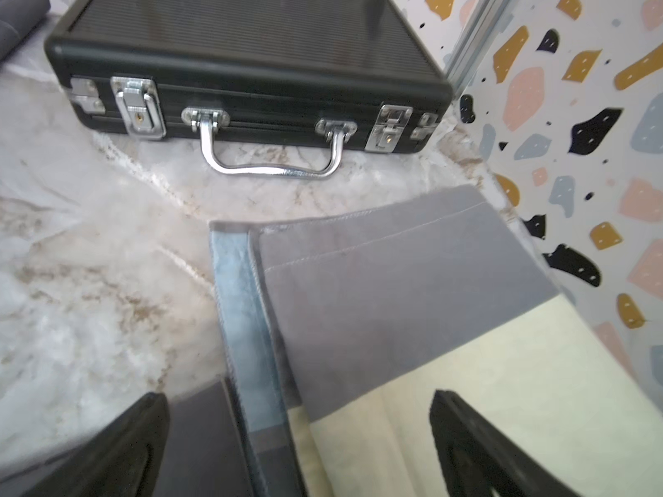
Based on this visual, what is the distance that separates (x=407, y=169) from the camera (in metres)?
0.269

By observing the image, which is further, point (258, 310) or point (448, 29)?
point (448, 29)

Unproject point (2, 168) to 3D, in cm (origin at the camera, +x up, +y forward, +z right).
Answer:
(5.1, 16.5, -22.3)

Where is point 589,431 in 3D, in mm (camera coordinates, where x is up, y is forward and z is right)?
(-87, 158, 130)

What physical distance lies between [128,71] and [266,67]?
0.293ft

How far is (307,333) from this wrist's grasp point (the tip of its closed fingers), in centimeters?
5.0

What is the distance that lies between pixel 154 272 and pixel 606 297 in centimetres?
36.7

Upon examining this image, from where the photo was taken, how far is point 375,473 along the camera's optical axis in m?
0.121

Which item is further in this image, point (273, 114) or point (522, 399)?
point (273, 114)

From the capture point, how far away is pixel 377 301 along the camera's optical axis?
165 millimetres

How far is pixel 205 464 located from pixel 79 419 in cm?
6.3

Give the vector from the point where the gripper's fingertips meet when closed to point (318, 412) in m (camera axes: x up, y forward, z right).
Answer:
(-0.019, 0.033, 0.004)

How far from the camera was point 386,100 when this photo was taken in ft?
0.722

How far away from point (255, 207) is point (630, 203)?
31.1 cm

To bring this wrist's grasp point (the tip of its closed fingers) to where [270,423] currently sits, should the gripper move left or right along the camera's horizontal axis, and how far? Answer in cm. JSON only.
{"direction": "left", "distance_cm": 1.9}

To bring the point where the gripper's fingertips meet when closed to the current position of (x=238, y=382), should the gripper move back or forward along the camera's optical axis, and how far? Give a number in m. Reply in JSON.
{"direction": "forward", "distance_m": 0.034}

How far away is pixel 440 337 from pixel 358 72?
0.593 feet

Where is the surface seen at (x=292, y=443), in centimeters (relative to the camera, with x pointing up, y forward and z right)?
(-8.2, 12.5, -1.8)

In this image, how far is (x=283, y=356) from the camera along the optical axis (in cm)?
14.0

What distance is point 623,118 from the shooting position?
0.879 ft

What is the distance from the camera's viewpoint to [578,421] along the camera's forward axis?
6.26 inches

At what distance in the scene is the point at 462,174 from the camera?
288 mm

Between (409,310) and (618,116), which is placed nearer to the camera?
(409,310)

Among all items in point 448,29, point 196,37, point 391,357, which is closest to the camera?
point 391,357

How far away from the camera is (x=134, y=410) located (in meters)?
0.077

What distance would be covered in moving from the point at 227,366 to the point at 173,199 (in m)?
0.116

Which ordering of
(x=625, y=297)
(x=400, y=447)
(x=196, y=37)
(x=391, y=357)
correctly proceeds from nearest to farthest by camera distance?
(x=400, y=447)
(x=391, y=357)
(x=196, y=37)
(x=625, y=297)
